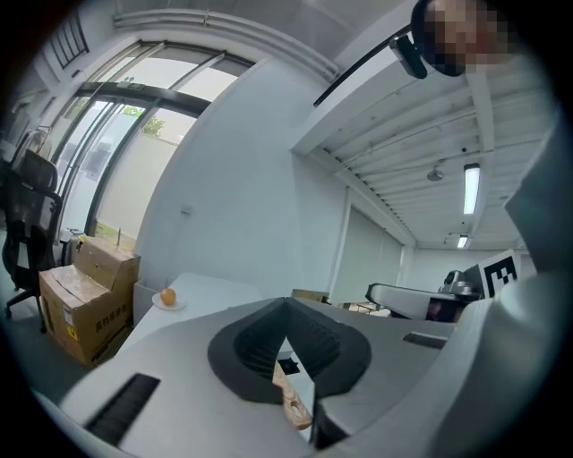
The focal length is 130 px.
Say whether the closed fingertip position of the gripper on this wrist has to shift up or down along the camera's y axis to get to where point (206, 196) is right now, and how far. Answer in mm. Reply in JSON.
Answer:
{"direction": "up", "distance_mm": 368}

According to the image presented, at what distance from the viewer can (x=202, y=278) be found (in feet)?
3.114

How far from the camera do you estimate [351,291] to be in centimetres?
235.9

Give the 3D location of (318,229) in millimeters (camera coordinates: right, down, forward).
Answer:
(410, 7, 1758)

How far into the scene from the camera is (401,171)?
1553 millimetres

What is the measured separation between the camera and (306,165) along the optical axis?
1724mm

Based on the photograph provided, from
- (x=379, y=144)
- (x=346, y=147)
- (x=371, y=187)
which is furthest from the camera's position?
(x=371, y=187)

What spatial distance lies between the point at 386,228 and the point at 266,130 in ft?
11.270

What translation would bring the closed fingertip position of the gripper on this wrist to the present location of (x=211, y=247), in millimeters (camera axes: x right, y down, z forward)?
(-722, 121, 1068)

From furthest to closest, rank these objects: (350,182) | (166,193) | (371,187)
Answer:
(371,187) → (350,182) → (166,193)

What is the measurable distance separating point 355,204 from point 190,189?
2.529m

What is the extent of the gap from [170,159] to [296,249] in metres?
1.673

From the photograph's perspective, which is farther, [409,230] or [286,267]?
[409,230]

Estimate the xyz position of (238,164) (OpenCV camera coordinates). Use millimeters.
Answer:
(-519, -695, 1319)

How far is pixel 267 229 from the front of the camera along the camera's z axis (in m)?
1.435

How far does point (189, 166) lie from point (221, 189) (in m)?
0.408

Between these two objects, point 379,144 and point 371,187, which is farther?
point 371,187

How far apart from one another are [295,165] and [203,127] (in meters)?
1.189

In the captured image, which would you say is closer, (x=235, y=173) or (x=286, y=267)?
(x=235, y=173)

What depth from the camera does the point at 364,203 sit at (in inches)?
94.31

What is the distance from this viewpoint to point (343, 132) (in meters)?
1.390

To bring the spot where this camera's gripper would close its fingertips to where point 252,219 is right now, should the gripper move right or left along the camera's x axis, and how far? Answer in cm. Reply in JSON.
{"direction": "left", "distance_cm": 37.1}

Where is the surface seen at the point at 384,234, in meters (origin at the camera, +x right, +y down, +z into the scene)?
(2.530, 0.153, 3.078)

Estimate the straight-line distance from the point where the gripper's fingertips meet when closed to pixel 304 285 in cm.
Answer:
166.8

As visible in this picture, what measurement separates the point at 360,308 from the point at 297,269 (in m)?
1.740

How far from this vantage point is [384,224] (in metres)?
2.874

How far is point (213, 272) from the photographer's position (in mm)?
1169
